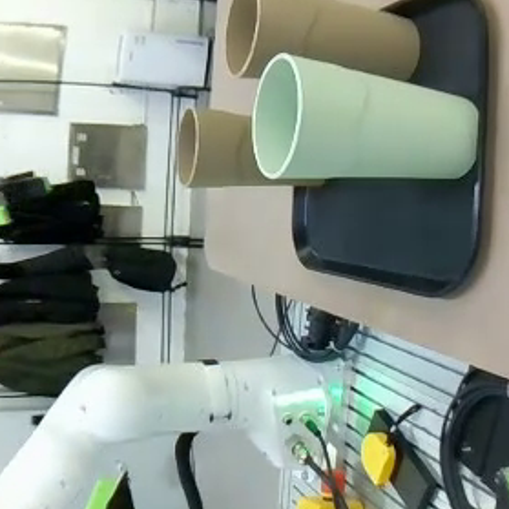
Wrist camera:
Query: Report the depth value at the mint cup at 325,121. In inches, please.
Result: 16.5 inches
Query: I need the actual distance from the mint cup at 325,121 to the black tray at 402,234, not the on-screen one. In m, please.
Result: 0.198 meters
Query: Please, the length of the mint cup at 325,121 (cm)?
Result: 17.0 centimeters
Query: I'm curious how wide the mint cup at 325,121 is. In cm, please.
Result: 7.4 centimeters
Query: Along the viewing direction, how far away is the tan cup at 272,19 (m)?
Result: 0.482 meters
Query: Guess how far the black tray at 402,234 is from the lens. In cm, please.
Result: 59.3 centimeters
